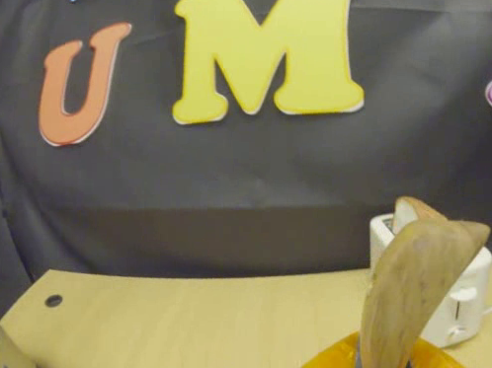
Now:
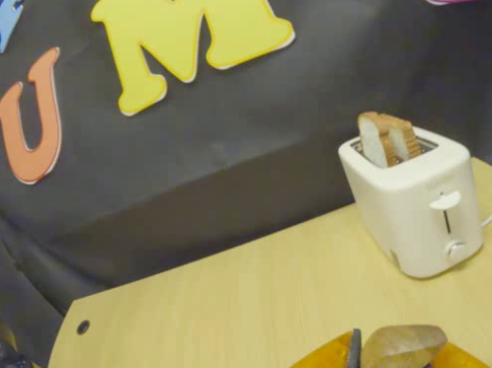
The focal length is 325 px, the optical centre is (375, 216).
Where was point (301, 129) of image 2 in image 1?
[342, 194]
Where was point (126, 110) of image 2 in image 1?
[179, 117]
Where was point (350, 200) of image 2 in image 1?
[365, 266]
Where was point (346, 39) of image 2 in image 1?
[408, 121]
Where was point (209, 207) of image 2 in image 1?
[228, 236]
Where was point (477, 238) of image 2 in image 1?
[476, 326]
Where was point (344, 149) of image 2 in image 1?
[375, 222]
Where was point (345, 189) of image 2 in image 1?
[364, 256]
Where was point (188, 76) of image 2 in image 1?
[251, 108]
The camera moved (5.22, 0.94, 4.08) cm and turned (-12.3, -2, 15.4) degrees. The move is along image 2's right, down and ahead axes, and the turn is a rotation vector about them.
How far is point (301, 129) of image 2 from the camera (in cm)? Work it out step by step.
Match in image 1: (342, 194)
Lens distortion: too large to triangulate
Depth ≈ 51.3 cm
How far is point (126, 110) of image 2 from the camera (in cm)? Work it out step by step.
Match in image 1: (179, 117)
Lens distortion: too large to triangulate
Depth ≈ 43.6 cm
